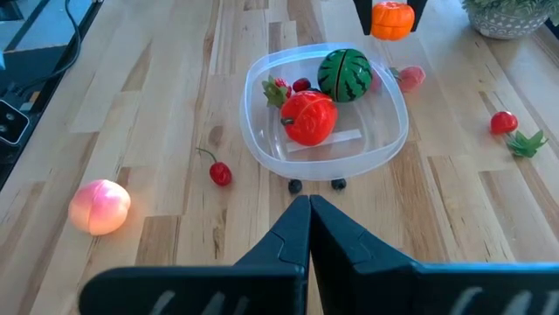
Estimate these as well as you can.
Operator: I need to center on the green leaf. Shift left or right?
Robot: Right.
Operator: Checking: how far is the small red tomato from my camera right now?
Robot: 316 mm.
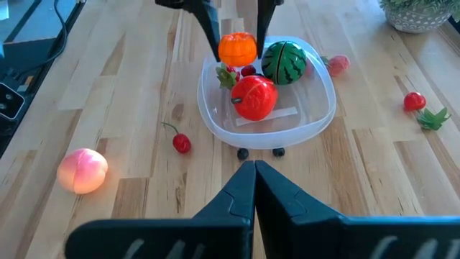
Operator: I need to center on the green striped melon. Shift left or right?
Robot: Right.
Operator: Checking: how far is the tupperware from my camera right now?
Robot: 329 mm.
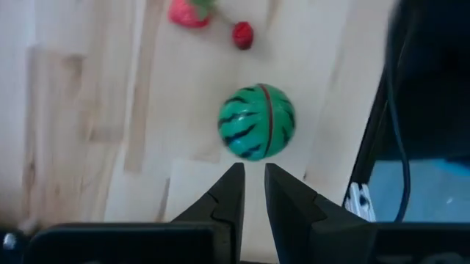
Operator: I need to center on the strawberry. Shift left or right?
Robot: Left.
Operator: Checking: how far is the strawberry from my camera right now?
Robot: 172 mm.
